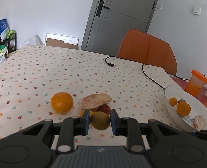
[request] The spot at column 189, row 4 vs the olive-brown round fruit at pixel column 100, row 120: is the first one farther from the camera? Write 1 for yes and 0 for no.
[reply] 1
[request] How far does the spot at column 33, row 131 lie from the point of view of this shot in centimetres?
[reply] 7.8
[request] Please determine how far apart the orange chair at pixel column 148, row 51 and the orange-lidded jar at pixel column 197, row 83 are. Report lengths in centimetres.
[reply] 43.4
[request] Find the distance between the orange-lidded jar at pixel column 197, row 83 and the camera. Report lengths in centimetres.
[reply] 44.6
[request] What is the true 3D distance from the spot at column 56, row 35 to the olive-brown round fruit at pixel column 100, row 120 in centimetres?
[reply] 166.3
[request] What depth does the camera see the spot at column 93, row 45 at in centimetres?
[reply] 167.3
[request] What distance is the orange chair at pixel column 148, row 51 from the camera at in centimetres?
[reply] 80.1
